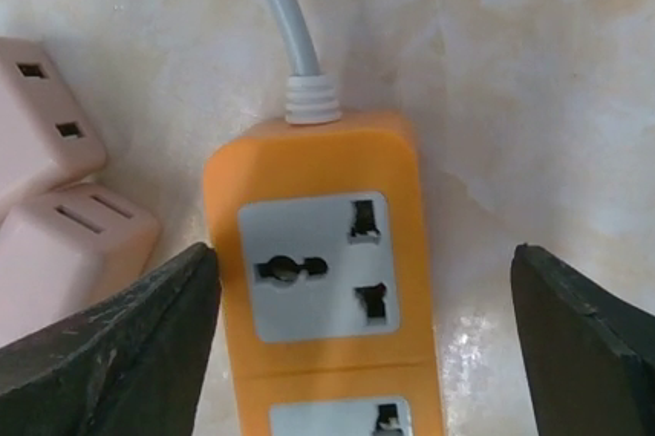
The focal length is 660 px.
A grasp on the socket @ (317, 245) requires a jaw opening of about 33 mm.
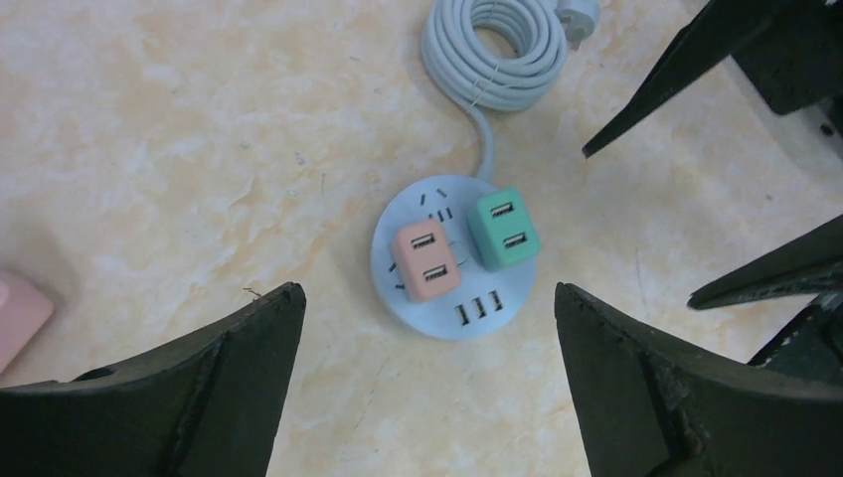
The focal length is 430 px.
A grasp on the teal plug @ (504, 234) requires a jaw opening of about 33 mm.
